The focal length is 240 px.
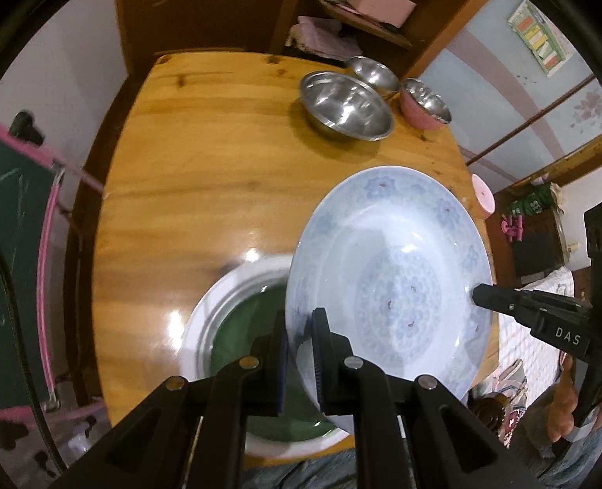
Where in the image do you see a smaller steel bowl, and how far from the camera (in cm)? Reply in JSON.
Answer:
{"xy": [374, 72], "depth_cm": 36.5}

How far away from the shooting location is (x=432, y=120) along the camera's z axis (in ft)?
1.173

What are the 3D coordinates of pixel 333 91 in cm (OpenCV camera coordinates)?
(5.4, -24.9, 33.3)

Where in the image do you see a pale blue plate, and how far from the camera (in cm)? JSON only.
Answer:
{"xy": [392, 288], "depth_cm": 15.1}

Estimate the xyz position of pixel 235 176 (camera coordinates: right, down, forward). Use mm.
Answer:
(-78, -82, 274)

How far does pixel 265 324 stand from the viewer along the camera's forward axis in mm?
228

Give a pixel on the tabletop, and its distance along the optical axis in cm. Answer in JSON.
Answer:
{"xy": [203, 175], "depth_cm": 26.3}

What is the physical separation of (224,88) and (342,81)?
0.616 feet

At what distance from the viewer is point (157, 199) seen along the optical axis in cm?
24.0

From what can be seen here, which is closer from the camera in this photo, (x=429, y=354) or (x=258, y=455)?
(x=429, y=354)

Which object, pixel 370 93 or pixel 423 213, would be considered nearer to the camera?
pixel 423 213

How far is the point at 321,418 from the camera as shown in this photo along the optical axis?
211mm

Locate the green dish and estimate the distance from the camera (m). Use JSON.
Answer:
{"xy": [234, 335], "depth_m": 0.214}

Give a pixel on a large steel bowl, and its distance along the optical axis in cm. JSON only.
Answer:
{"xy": [347, 107], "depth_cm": 34.9}

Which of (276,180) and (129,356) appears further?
(276,180)

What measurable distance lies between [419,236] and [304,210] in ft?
0.498

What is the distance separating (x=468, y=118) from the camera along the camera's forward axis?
31.20 inches

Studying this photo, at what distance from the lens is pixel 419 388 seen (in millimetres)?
61

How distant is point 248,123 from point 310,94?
102 mm

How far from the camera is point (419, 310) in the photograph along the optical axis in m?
0.156

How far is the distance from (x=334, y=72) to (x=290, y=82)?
0.265 ft

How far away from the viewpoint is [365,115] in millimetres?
348
